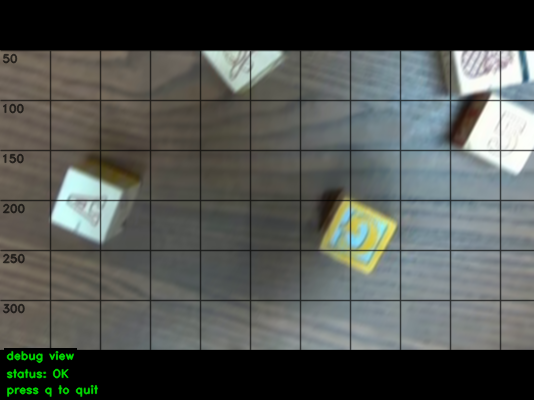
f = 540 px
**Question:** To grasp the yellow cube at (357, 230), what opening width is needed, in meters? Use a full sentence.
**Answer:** The yellow cube at (357, 230) is roughly 0.030 meters across.

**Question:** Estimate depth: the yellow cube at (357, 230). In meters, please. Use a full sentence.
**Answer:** The camera sees the yellow cube at (357, 230) at a depth of 0.265 meters.

